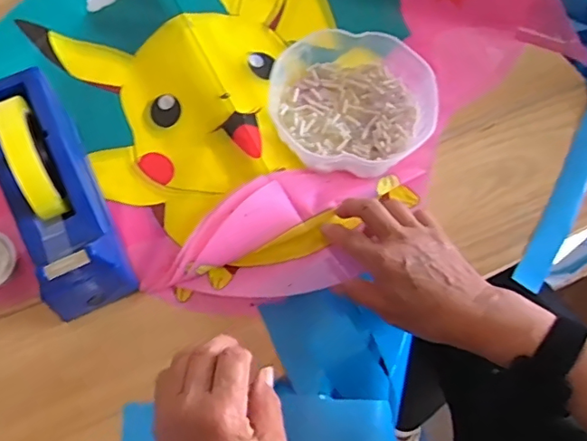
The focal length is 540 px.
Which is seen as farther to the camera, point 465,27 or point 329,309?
point 465,27

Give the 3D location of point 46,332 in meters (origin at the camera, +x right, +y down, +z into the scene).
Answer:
(-0.199, 0.090, 0.426)

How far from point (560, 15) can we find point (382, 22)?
0.190 m

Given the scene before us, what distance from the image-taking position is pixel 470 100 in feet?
1.892

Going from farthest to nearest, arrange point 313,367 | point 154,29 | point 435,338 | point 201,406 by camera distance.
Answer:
point 154,29, point 313,367, point 435,338, point 201,406

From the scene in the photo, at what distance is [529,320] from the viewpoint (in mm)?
401

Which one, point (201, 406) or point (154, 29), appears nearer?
point (201, 406)

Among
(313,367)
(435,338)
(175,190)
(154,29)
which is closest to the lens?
(435,338)

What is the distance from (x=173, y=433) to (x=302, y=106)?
1.111 ft

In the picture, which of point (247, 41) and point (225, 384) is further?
point (247, 41)

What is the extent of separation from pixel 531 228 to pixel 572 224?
56 mm

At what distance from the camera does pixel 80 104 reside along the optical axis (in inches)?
21.66

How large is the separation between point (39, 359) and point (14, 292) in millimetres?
91

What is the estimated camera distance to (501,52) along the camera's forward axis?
61.4 centimetres

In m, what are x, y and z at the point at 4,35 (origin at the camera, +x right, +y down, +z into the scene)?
(-0.313, -0.200, 0.548)

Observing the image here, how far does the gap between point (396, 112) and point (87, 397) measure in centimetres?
38.3

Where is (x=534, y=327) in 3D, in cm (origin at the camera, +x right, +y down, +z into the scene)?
(16.2, 7.2, 39.7)

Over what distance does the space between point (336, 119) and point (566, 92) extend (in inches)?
9.56

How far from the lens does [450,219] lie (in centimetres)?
52.8

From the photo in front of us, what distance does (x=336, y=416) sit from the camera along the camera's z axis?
46.3 centimetres

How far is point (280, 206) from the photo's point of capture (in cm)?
50.5

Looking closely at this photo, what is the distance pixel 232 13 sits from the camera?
23.72 inches

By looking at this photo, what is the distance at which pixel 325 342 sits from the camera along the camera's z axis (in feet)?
1.549
